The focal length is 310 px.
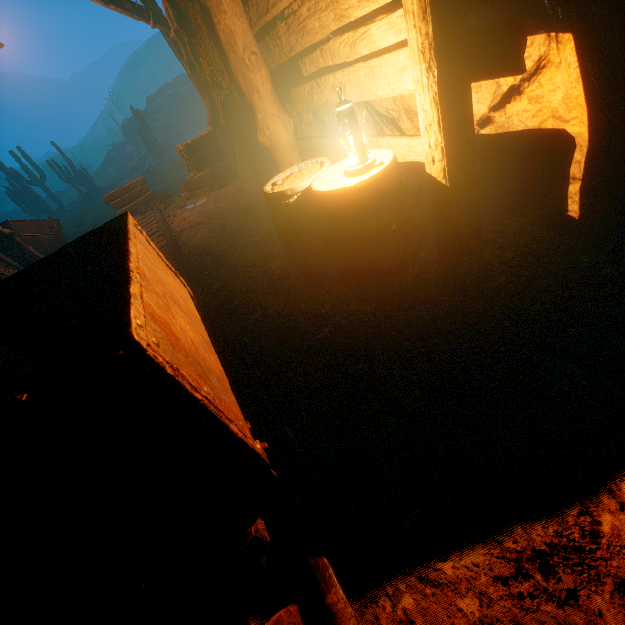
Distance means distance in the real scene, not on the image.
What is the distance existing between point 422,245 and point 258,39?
3420 mm

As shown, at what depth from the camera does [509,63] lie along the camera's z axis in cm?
154

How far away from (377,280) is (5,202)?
5857cm

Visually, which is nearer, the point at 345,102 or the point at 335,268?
the point at 345,102

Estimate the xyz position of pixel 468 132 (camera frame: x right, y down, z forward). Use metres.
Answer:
(0.90, -1.05, 1.81)

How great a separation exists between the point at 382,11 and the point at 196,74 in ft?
15.9

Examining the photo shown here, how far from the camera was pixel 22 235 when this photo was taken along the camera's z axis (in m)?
6.98

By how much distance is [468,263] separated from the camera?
90.1 inches

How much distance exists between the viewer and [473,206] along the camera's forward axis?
2.07 m

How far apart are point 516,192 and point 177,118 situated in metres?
36.4

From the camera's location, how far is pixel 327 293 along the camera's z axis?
2.98 m

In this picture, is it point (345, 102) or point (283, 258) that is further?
point (283, 258)

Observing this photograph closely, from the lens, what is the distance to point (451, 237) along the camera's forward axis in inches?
86.0

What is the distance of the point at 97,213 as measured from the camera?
639 inches

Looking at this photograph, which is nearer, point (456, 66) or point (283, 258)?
point (456, 66)

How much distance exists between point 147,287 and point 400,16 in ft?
7.05

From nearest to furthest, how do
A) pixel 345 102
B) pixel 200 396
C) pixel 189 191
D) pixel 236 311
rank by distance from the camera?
pixel 200 396 → pixel 345 102 → pixel 236 311 → pixel 189 191

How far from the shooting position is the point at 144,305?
95 centimetres

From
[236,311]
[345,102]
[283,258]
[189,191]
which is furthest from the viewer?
[189,191]

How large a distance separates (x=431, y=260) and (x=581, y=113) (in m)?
1.35

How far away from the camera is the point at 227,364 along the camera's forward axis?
2.62 meters

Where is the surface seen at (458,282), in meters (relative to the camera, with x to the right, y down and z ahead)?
(1.13, -0.23, 2.41)

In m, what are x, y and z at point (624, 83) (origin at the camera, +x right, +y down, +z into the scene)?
(1.55, -1.14, 1.55)
